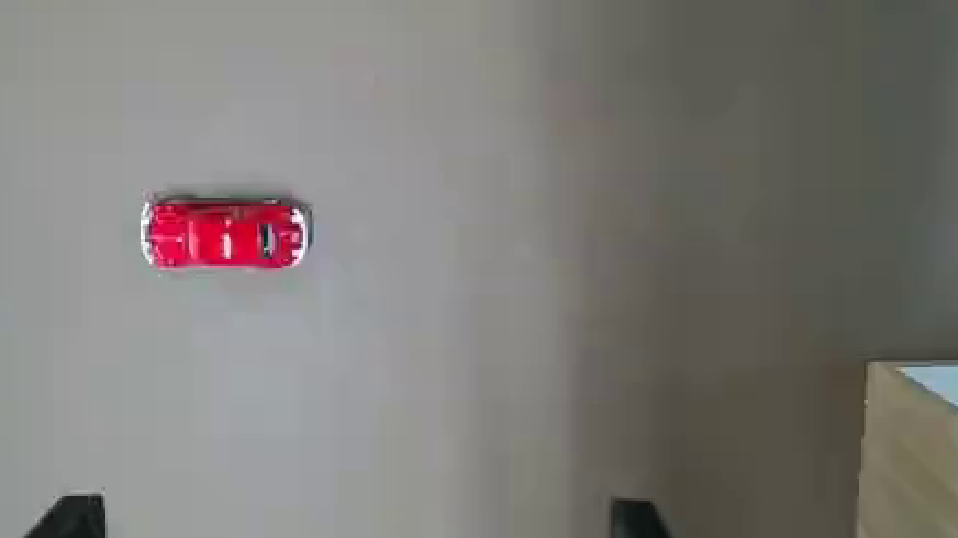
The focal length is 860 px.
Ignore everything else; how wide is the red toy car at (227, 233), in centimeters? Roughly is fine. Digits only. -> 5
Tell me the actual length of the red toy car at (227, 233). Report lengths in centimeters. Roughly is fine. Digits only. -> 12
